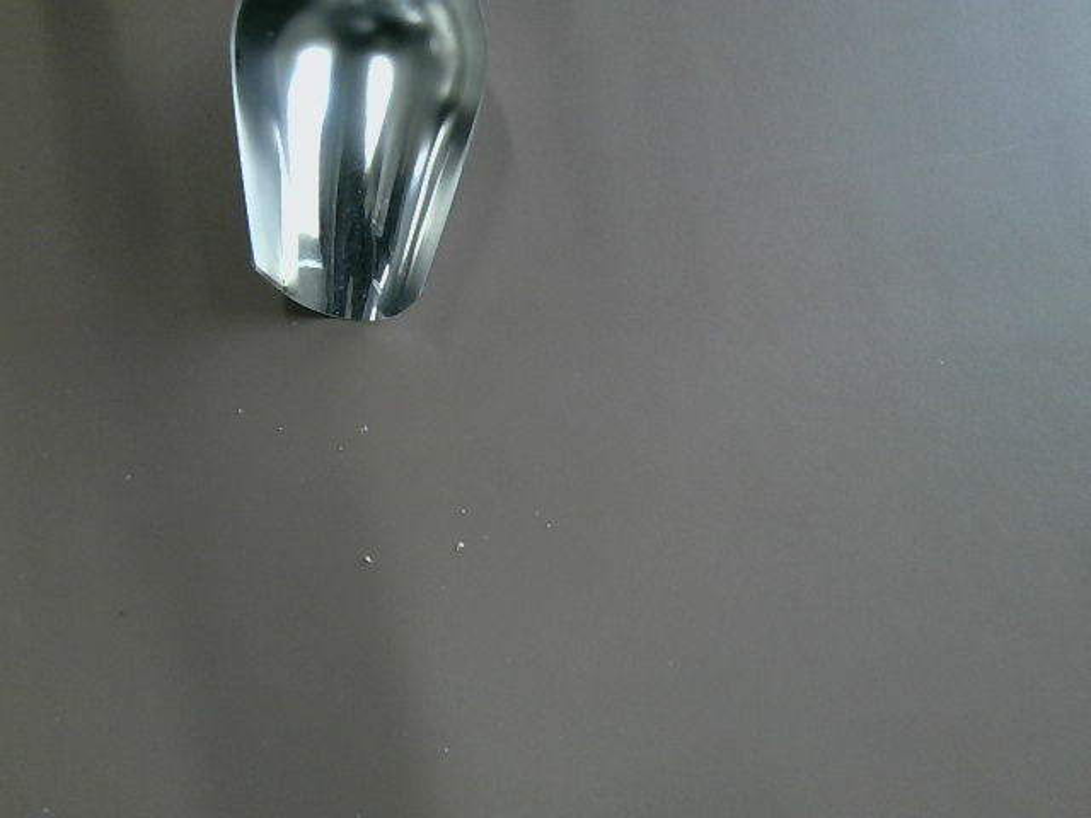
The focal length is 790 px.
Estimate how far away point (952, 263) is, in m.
0.341
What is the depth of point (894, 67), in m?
0.341
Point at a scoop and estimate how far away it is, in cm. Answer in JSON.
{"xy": [358, 154], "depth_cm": 31.2}
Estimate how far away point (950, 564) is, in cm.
34.0
